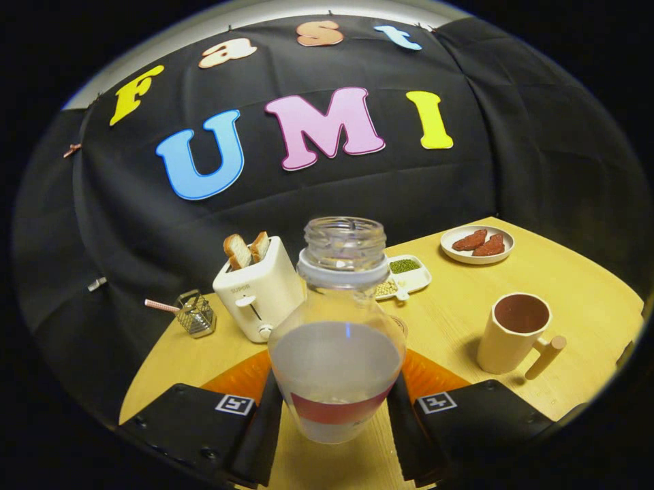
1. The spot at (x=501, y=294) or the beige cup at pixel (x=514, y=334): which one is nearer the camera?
The beige cup at pixel (x=514, y=334).
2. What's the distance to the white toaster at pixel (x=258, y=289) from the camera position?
Roughly 343 mm.
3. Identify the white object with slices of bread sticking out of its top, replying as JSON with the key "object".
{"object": "toaster"}
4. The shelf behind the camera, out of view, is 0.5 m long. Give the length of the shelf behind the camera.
0.5 m
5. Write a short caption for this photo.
Gripper holding a bottle over a breakfast table
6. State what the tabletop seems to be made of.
The tabletop seems to be made of light-coloured wood.
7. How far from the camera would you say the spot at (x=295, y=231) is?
Roughly 730 mm.
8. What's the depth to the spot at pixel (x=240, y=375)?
Roughly 91 mm.
